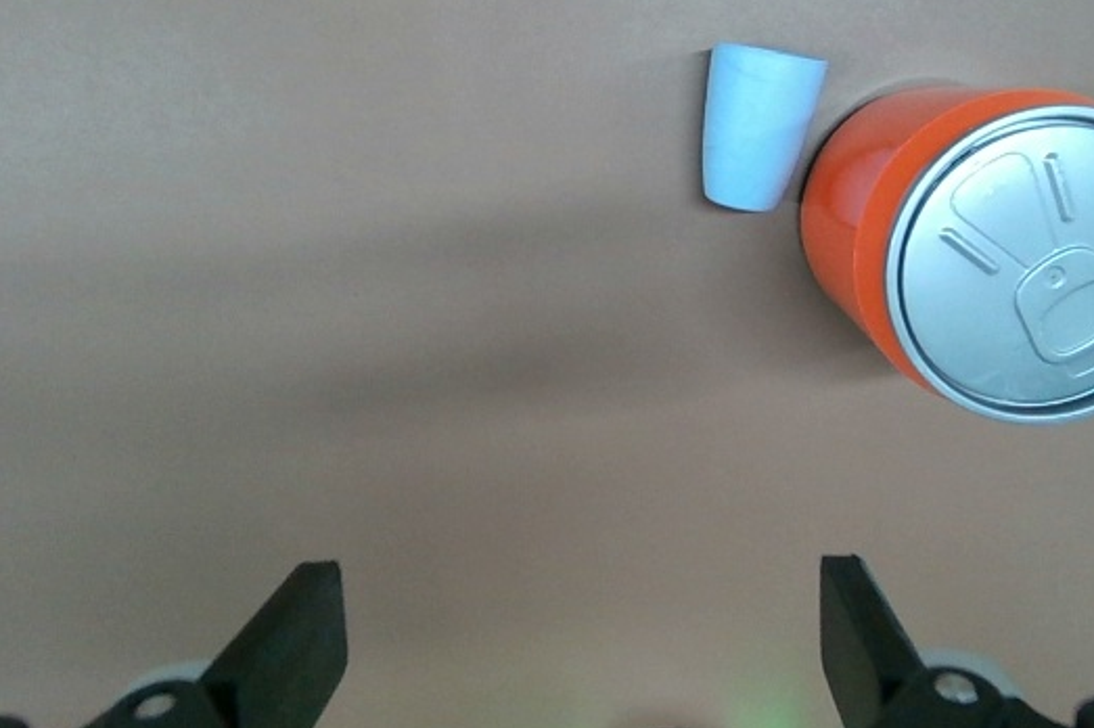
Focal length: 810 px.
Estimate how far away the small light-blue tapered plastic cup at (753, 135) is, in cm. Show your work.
Physical size ≈ 10.6 cm
Opposite edges: (739, 207), (770, 51)
Size in pixels = √((770 − 739)² + (207 − 51)²) = 159 px
Depth = focal length × physical size / size in pixels = 810 × 10.6 / 159 = 54.0 cm
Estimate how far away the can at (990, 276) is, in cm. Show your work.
Physical size ≈ 16.5 cm
Opposite edges: (933, 390), (1080, 97)
Size in pixels = √((1080 − 933)² + (390 − 97)²) = 328 px
Depth = focal length × physical size / size in pixels = 810 × 16.5 / 328 = 40.7 cm
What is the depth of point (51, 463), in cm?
66.9
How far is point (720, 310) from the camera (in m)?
0.627
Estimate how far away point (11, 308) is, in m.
0.638
